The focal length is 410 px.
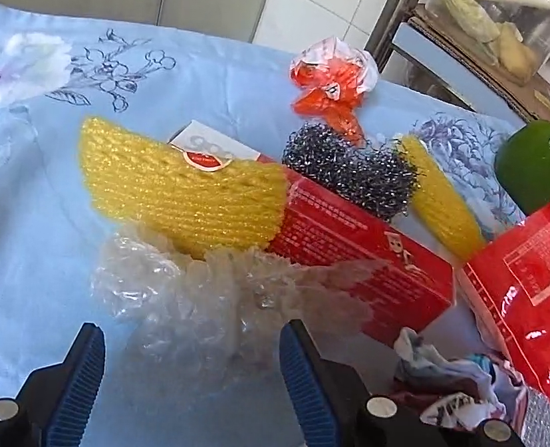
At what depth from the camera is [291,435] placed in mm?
143

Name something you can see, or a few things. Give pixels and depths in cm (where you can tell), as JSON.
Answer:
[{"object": "steel scourer", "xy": [352, 175], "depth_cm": 18.9}, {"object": "crumpled clear plastic wrap", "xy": [198, 302]}, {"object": "red box", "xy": [358, 263], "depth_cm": 15.4}, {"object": "red snack bag", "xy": [537, 297], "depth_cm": 16.4}]

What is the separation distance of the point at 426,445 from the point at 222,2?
102.0 centimetres

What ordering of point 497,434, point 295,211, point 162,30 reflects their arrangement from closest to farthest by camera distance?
point 497,434 → point 295,211 → point 162,30

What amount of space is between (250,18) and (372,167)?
99.8cm

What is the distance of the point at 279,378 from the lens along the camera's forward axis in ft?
0.51

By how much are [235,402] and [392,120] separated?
0.25m

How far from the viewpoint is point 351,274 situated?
0.15 m

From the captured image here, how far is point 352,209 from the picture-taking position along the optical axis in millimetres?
172

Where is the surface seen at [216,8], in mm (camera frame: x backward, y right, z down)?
(-899, -123, -524)

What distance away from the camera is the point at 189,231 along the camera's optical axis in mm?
146

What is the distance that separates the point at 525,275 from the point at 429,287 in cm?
5.8

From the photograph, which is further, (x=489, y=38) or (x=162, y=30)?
(x=489, y=38)

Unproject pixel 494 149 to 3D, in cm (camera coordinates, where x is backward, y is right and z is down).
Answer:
(-35.9, 22.0, -7.1)

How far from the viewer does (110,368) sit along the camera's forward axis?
13.2 centimetres

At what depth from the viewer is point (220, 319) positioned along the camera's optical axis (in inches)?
4.93

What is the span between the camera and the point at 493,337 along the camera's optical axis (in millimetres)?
176

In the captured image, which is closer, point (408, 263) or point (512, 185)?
point (408, 263)
